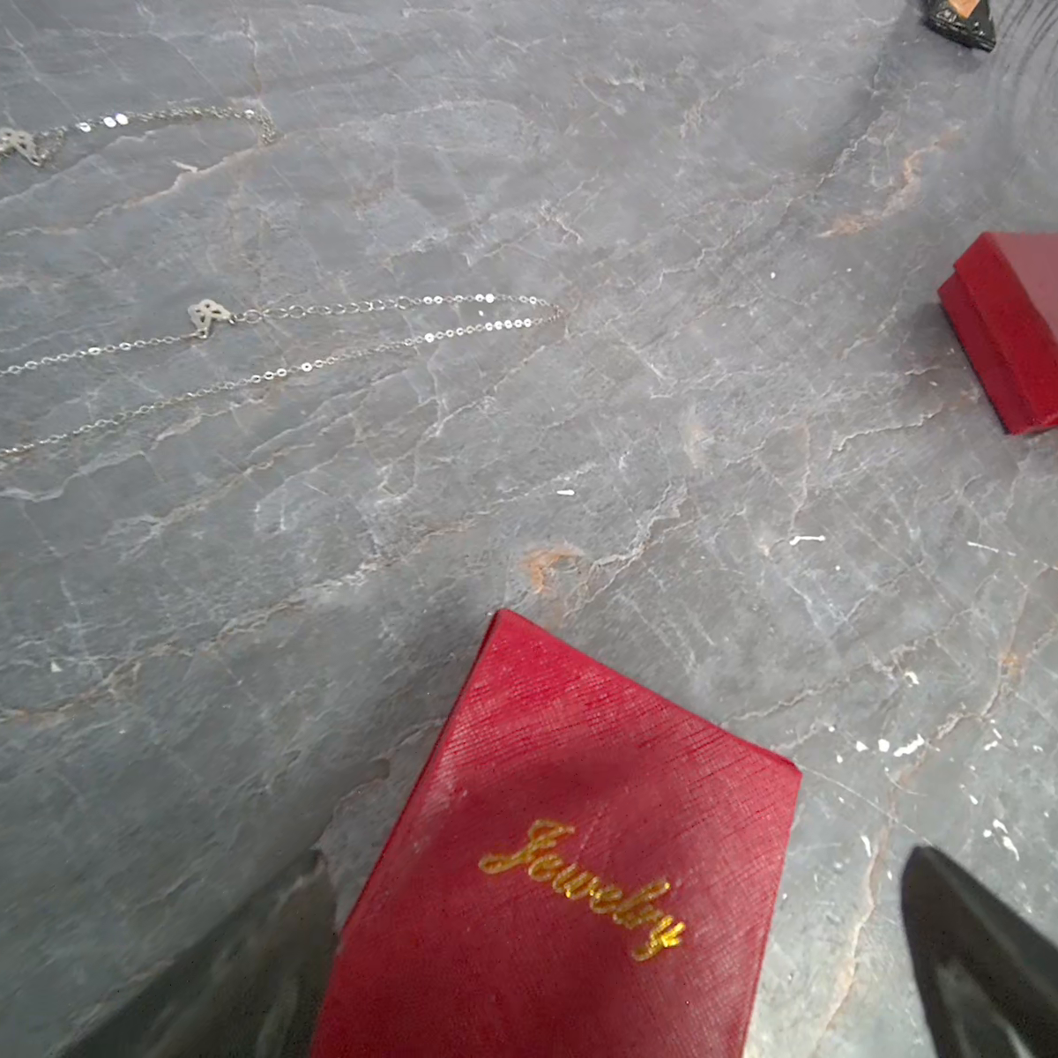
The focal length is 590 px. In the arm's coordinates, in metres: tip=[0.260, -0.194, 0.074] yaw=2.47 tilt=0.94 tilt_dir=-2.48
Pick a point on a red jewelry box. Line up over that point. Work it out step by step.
Red jewelry box: at (565, 909)
Going straight down, the gripper lands at: (565, 859)
Offset right in the image: about 0.000 m
Offset up in the image: about -0.009 m
Image right, in the arm's axes = (cos(yaw), sin(yaw)) = (cos(2.47), sin(2.47)) = (-0.783, 0.622)
Image up, in the arm's axes = (-sin(yaw), cos(yaw)) = (-0.622, -0.783)
Move = offset right * image right + offset up * image up = 0.000 * (-0.783, 0.622) + (-0.009) * (-0.622, -0.783) = (0.006, 0.007) m
New position = tip + move = (0.260, -0.194) + (0.006, 0.007) = (0.266, -0.187) m
Length of the move = sqrt(0.006^2 + 0.007^2) = 0.009 m
Lined up to begin with (within 0.02 m)? 0.009 < 0.02, so yes
